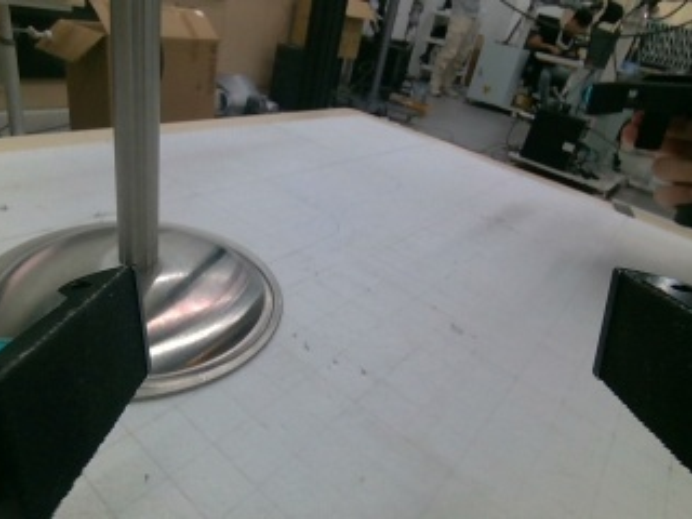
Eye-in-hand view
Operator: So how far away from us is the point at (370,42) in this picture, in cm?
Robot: Approximately 405 centimetres.
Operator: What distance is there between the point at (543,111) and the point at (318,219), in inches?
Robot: roughly 126 inches
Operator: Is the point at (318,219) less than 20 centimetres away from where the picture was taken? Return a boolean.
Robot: false
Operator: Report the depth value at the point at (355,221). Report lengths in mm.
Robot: Looks like 375 millimetres.
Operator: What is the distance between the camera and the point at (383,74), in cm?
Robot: It's 440 centimetres away.
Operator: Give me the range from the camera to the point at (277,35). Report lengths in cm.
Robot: Close to 335 centimetres.
